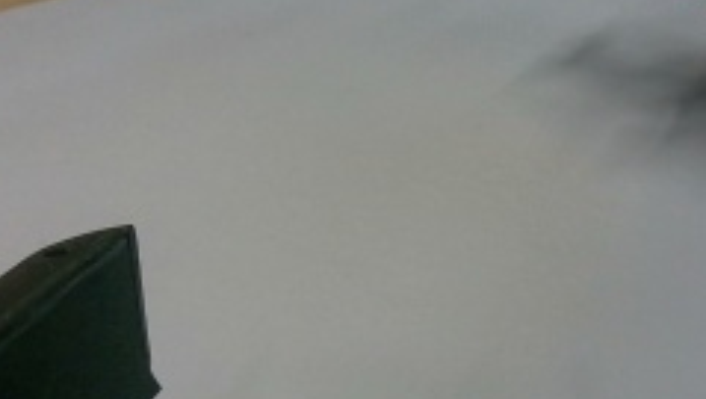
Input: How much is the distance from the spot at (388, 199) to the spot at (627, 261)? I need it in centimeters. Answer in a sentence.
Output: The distance of the spot at (388, 199) from the spot at (627, 261) is about 10.2 cm.
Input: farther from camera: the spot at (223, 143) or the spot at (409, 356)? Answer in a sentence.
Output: From the camera's viewpoint, the farther of the spot at (223, 143) and the spot at (409, 356) is the spot at (223, 143).
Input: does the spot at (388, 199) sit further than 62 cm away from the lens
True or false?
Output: False
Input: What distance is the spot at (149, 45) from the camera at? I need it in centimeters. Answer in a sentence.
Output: From the lens, the spot at (149, 45) is about 40.6 cm away.
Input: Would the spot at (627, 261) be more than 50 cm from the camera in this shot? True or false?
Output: False
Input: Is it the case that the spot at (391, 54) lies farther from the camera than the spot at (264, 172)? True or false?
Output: True
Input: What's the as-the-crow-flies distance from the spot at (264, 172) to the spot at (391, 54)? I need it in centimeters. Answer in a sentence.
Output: The spot at (264, 172) and the spot at (391, 54) are 15.6 cm apart.
